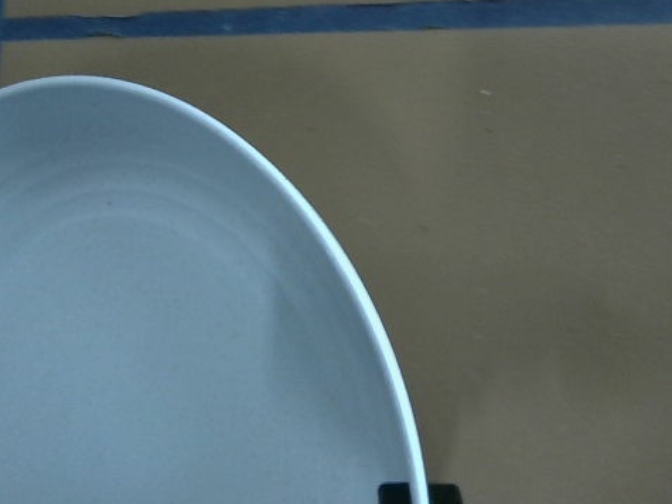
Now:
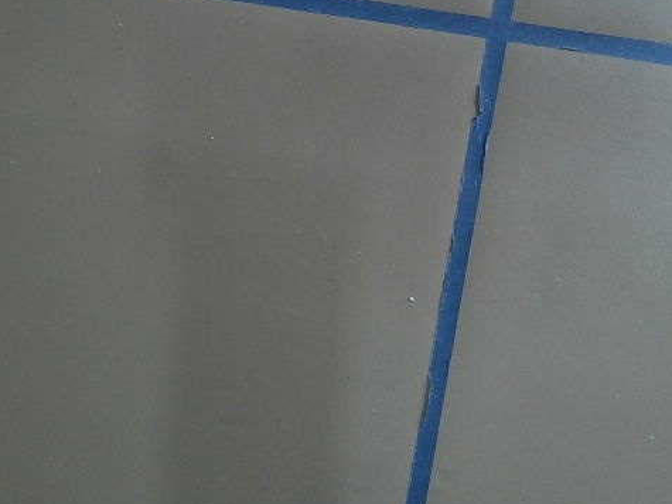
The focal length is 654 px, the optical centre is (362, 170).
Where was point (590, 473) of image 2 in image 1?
out of view
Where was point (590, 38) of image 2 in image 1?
out of view
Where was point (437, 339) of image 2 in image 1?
out of view
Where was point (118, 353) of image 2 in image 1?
out of view
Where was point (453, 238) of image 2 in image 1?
out of view
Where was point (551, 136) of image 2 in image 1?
out of view
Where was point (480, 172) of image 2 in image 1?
out of view
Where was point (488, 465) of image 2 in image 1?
out of view
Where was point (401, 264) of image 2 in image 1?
out of view
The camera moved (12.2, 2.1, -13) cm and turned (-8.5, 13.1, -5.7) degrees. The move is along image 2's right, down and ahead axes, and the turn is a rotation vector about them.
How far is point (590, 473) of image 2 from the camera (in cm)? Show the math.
Match in image 1: out of view, so can't triangulate
Depth ≈ 33.0 cm
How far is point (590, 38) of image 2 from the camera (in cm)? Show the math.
Match in image 1: out of view, so can't triangulate
Depth ≈ 32.2 cm
